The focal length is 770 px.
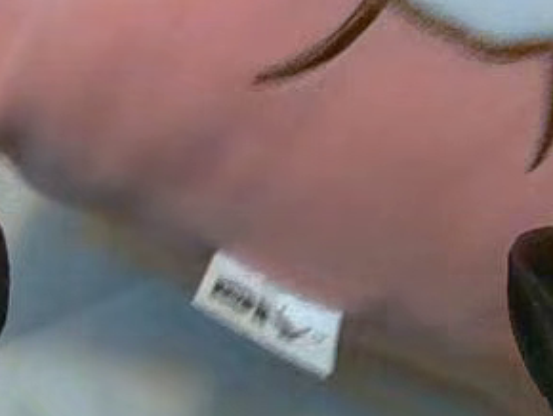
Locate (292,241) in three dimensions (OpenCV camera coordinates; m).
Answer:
(0.003, 0.006, 0.143)

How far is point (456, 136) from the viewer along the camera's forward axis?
13.4cm

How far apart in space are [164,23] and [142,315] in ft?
0.373

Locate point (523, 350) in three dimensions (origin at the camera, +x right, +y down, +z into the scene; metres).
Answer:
(0.032, 0.019, 0.105)

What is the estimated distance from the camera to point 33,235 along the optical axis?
225 mm

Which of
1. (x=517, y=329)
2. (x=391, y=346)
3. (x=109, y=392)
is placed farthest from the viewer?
(x=109, y=392)

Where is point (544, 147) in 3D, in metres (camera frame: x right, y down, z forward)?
(0.045, -0.010, 0.135)

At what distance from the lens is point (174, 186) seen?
0.457 ft

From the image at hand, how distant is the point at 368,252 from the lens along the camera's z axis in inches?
5.62

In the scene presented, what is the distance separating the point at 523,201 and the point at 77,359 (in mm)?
140

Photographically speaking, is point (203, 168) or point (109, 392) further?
point (109, 392)

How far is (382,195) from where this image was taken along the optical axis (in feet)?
0.452

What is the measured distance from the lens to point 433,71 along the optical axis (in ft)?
0.438

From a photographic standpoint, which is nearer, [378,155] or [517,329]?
[517,329]

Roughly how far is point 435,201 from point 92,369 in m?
0.128

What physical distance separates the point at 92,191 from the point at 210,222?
0.023 m

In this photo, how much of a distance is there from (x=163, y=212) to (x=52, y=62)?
0.111 ft

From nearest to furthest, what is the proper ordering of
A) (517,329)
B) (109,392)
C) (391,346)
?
(517,329), (391,346), (109,392)

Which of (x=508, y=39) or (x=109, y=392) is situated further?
(x=109, y=392)

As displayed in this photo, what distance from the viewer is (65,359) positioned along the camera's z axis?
22.3 centimetres

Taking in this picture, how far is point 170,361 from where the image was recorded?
8.85 inches

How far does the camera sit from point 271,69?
13.3cm

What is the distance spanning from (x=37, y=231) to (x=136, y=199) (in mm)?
96
